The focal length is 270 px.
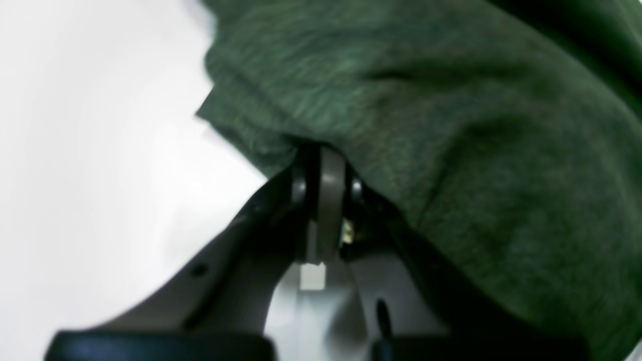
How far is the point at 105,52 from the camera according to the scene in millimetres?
110

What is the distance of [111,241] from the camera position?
0.363 feet

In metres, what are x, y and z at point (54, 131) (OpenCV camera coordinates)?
(-0.111, -0.021, 0.110)

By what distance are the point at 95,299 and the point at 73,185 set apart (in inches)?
1.87

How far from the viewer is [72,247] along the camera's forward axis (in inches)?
4.34

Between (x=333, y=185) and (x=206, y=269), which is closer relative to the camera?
(x=206, y=269)

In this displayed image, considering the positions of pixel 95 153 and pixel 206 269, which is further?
pixel 95 153

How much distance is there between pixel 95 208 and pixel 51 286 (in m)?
0.04

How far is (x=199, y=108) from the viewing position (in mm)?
111

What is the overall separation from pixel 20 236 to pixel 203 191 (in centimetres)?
7.9

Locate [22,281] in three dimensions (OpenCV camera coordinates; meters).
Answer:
(-0.126, 0.041, 0.110)

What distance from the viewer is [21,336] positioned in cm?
11.0

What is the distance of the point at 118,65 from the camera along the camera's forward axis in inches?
4.32

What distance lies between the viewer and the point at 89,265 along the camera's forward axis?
0.11 metres

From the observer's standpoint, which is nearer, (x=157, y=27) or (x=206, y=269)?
(x=206, y=269)

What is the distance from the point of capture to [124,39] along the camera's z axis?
0.360 feet

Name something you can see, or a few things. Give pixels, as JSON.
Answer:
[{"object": "cloth", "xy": [451, 151]}]

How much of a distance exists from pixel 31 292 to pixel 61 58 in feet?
0.32
